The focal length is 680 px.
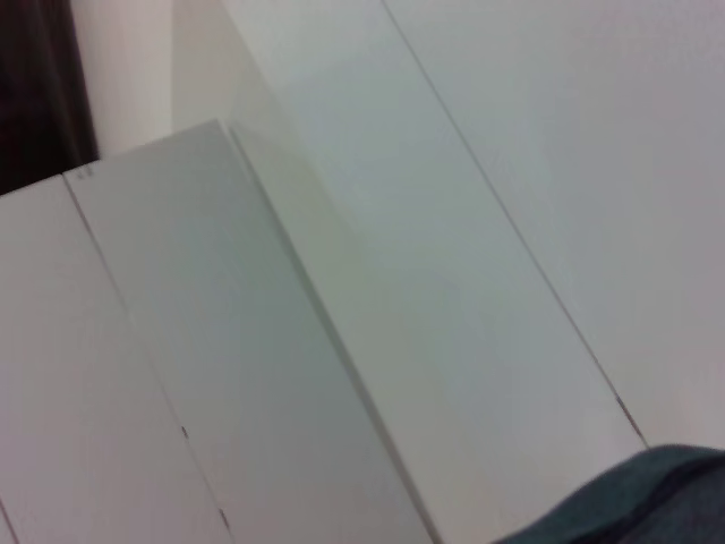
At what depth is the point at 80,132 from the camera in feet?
11.029

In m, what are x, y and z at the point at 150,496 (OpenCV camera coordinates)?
(-0.429, 0.435, 1.352)

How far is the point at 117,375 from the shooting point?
140.1 cm

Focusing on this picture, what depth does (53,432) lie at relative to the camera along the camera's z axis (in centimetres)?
135.4

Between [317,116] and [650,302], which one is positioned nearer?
[650,302]

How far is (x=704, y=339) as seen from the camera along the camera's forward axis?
0.564 m

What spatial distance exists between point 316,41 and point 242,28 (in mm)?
299

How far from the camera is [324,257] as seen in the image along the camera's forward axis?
1333 mm

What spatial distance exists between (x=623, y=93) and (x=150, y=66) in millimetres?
1641

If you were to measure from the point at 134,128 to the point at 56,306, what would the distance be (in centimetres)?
125.8

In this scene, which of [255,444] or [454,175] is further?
[255,444]

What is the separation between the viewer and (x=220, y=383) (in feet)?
4.687

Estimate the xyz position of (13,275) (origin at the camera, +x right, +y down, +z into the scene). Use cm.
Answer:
(-73.1, 0.4, 141.9)

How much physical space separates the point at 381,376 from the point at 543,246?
26.20 inches

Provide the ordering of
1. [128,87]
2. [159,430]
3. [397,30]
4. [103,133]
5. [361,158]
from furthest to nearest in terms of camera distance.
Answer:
[103,133] > [128,87] > [159,430] > [361,158] > [397,30]

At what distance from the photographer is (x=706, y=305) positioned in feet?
1.803

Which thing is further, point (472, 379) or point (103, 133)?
point (103, 133)

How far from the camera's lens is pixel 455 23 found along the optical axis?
0.680 metres

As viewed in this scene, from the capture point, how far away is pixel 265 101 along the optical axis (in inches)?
50.46

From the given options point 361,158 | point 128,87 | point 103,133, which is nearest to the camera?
point 361,158

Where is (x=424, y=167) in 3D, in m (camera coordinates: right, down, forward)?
(0.066, -0.131, 0.840)

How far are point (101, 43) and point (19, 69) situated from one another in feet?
5.457

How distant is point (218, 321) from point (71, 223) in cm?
37.3
